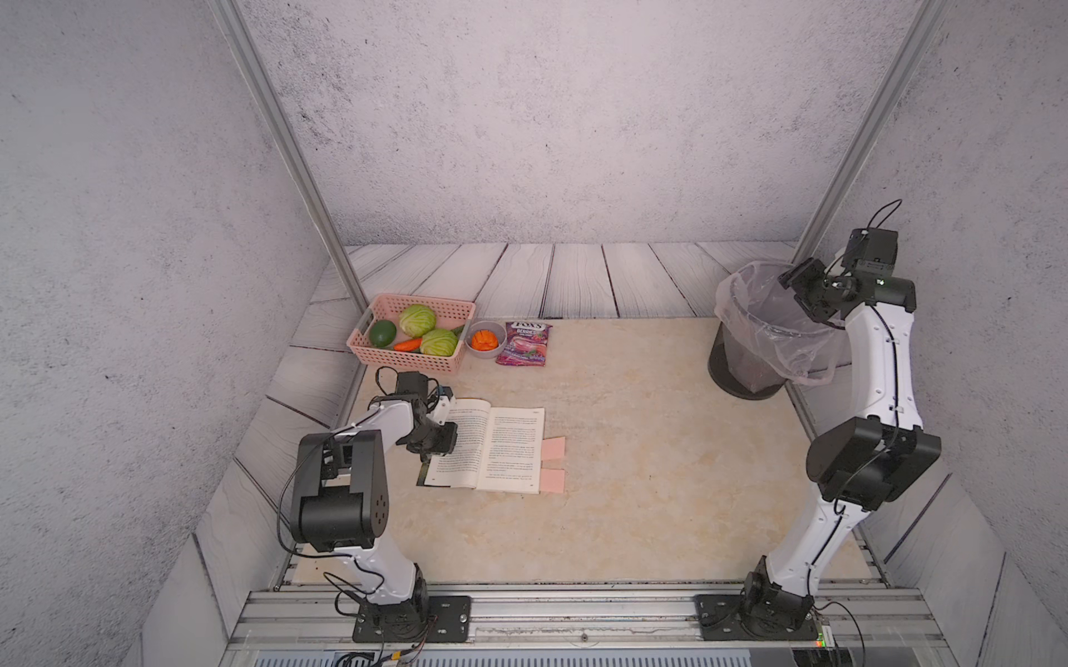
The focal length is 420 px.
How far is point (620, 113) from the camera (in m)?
0.85
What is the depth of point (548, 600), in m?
0.78
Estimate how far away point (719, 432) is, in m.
1.00
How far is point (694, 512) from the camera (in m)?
0.87
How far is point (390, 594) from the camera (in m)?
0.61
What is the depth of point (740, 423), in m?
1.01
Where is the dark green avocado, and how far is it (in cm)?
(382, 332), 115.8 cm
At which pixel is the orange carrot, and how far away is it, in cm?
(408, 344), 114.4 cm
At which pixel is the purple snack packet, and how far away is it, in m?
(525, 344), 1.148 m
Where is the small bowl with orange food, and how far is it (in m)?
(484, 338), 1.102 m
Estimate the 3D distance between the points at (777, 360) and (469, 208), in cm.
77.7
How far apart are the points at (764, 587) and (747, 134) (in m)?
0.86
